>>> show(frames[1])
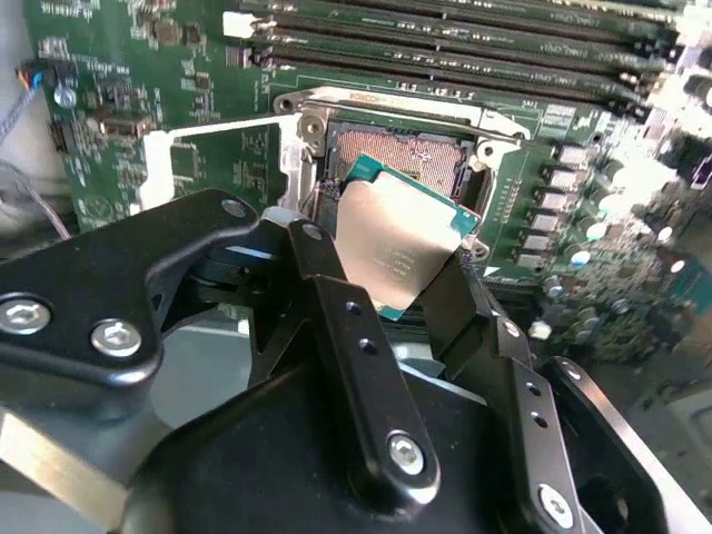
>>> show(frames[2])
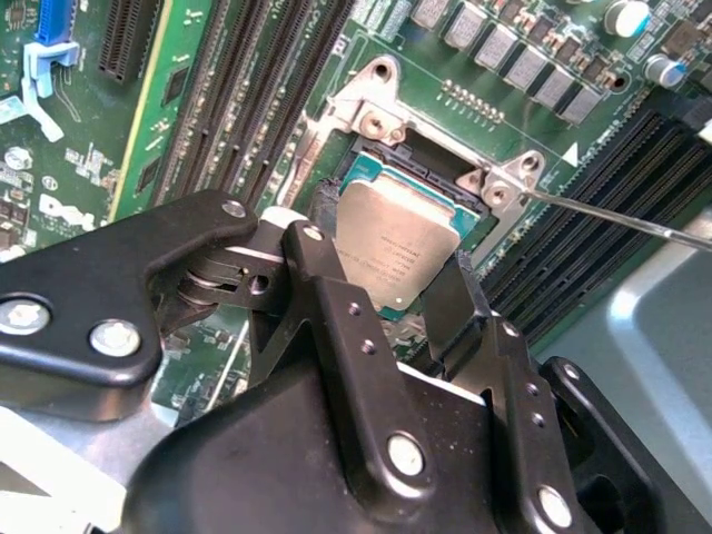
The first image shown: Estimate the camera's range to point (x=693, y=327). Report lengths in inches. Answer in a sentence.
It's 8.5 in away.

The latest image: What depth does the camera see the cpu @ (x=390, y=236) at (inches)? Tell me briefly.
5.7 in, roughly.

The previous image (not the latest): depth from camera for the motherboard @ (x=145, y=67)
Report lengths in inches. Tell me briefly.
6.6 in.

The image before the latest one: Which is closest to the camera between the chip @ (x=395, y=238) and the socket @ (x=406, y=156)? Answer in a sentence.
The nearer one is the chip.

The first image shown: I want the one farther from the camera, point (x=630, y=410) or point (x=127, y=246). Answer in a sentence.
I think point (x=630, y=410).

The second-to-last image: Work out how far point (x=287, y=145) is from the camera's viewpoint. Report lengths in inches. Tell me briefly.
Roughly 6.7 in from the viewpoint.

